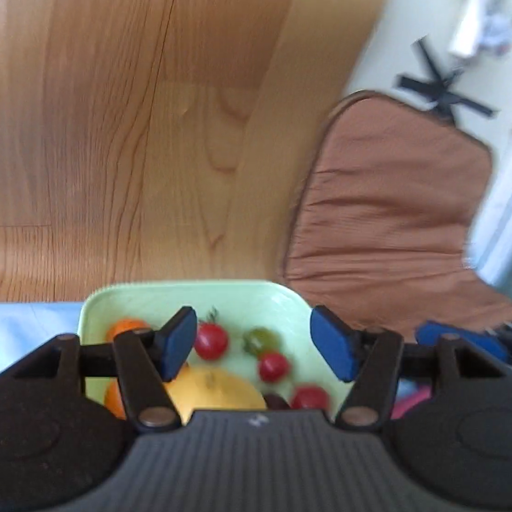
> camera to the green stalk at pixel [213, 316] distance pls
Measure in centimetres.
The camera is 26.6 centimetres from the green stalk at pixel [213, 316].
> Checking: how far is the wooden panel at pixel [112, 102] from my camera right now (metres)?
Close to 0.235 metres.
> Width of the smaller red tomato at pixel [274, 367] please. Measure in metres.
Around 0.024 metres across.
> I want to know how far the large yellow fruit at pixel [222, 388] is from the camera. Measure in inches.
Estimated at 6.5 inches.
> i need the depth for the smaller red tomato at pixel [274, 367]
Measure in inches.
9.4 inches or so.
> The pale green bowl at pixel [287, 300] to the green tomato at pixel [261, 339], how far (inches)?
I get 1.5 inches.
